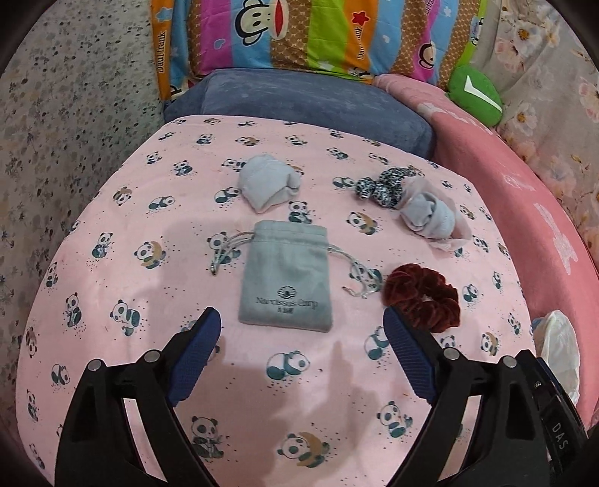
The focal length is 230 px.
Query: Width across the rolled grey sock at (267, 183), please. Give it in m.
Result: About 0.057 m.
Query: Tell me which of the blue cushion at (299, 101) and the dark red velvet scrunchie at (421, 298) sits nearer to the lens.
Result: The dark red velvet scrunchie is closer.
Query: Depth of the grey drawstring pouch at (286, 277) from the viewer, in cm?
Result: Around 19.0 cm.
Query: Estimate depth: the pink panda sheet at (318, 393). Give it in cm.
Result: 14.7 cm.
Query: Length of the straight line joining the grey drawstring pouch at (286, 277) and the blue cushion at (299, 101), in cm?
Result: They're about 47.5 cm apart.
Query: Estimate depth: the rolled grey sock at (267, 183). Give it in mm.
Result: Depth: 224 mm.
